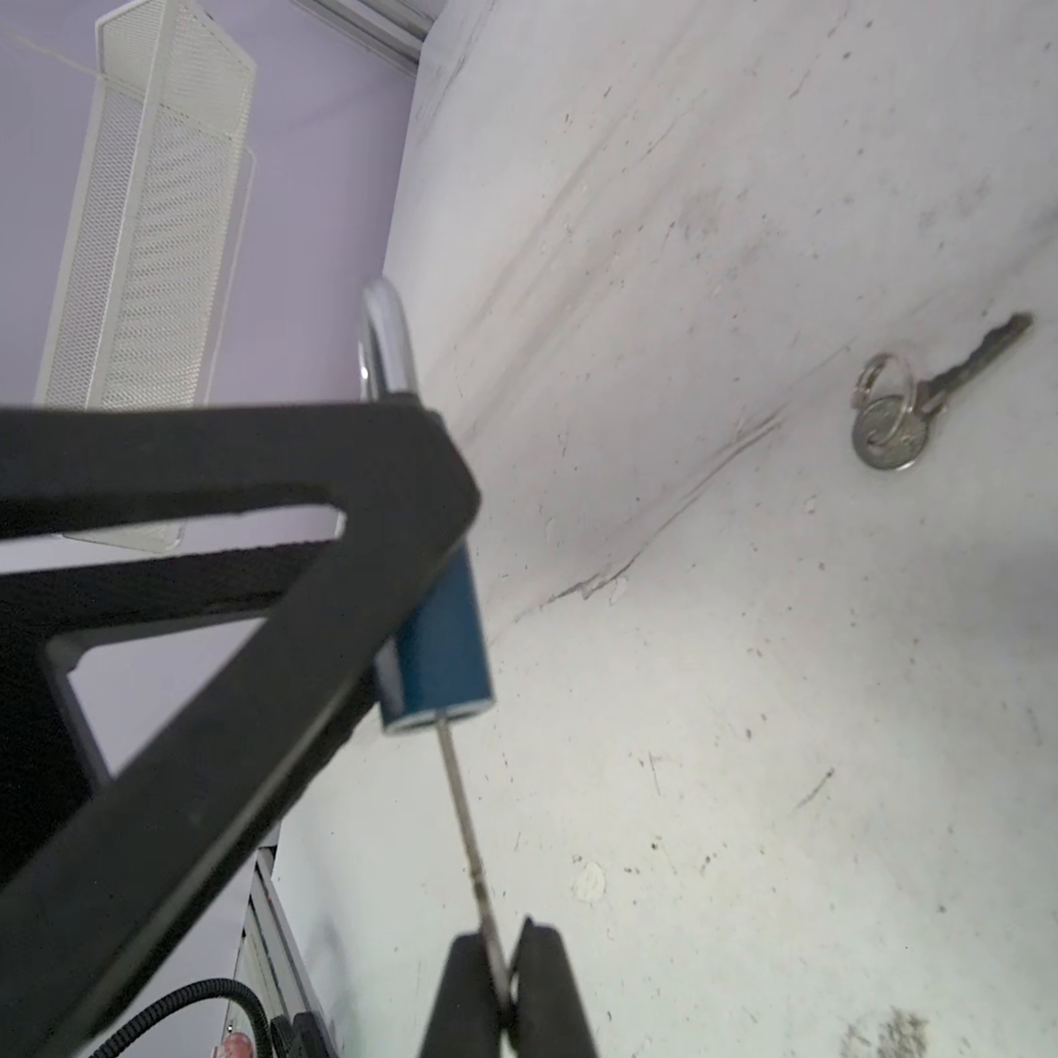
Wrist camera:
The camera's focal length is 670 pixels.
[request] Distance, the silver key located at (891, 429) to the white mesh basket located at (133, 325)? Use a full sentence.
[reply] Taking depth into account, the silver key located at (891, 429) and the white mesh basket located at (133, 325) are 42.2 cm apart.
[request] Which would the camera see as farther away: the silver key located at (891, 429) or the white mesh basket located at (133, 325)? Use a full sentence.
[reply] Of the silver key located at (891, 429) and the white mesh basket located at (133, 325), the one with the larger depth is the white mesh basket.
